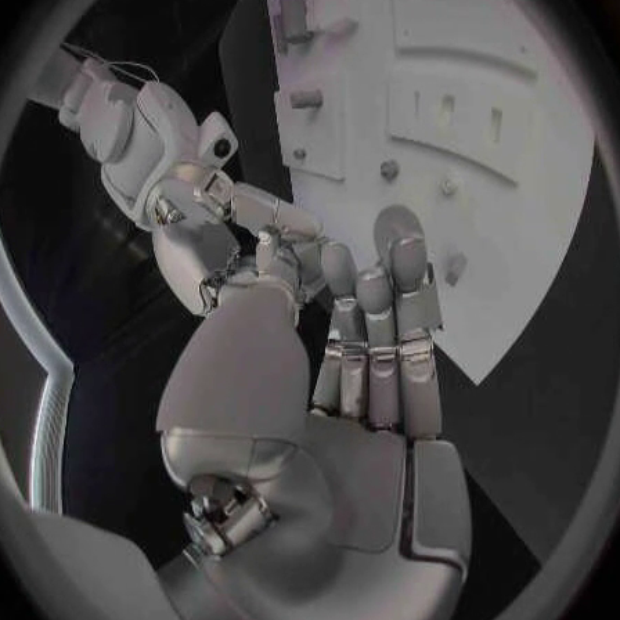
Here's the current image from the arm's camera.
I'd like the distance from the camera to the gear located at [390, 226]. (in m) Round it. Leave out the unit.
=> 0.18
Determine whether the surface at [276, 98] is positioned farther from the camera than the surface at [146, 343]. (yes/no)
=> no
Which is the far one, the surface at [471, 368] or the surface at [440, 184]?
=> surface at [471, 368]
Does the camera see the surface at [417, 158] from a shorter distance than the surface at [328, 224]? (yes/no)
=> yes
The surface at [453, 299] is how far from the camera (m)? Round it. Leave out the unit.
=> 0.16
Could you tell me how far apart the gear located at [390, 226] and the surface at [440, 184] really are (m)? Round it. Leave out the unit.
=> 0.06
